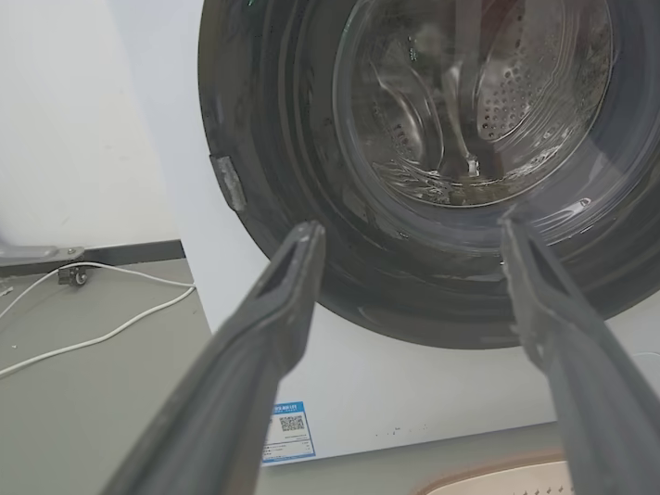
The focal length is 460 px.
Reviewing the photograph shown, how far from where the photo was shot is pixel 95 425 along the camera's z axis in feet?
2.670

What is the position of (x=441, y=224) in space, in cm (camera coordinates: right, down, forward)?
(12.0, -2.4, 47.9)

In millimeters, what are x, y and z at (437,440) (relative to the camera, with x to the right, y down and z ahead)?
(152, 272, 646)

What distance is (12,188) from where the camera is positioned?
116.7cm

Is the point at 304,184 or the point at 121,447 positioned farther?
the point at 121,447

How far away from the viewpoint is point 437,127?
447 mm

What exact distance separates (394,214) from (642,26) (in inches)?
11.40

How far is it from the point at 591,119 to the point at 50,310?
3.791 ft

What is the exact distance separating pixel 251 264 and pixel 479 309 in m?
0.238

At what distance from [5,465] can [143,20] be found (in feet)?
2.384

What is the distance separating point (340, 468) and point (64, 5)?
0.967 metres

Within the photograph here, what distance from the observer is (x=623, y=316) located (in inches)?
20.43

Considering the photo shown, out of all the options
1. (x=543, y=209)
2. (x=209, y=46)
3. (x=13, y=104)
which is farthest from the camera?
(x=13, y=104)

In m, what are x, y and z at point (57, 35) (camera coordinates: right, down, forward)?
(-0.534, -0.420, 0.965)

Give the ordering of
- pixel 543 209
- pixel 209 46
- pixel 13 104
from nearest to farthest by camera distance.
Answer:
pixel 209 46
pixel 543 209
pixel 13 104

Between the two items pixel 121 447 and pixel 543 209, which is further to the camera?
pixel 121 447

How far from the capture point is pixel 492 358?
0.554m

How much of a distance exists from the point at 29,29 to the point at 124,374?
69.1 centimetres

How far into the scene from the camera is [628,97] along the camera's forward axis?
1.254 ft

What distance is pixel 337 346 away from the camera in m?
0.541

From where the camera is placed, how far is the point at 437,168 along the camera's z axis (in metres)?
0.468

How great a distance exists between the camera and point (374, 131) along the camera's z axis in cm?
43.5

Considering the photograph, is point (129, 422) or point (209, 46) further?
point (129, 422)
